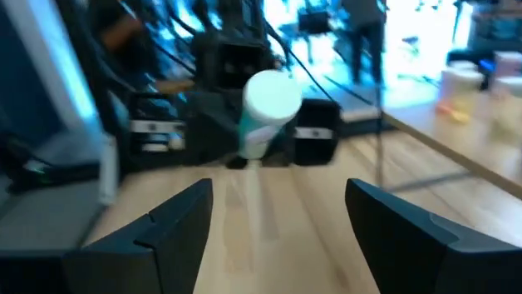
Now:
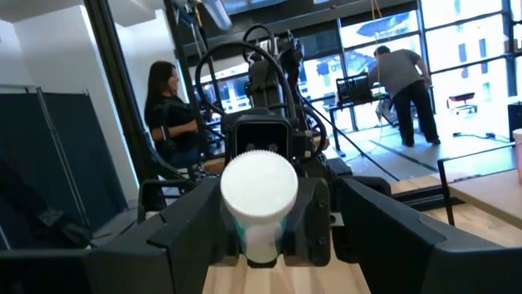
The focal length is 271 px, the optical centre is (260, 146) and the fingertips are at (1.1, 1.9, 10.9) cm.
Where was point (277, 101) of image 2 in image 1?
[242, 22]
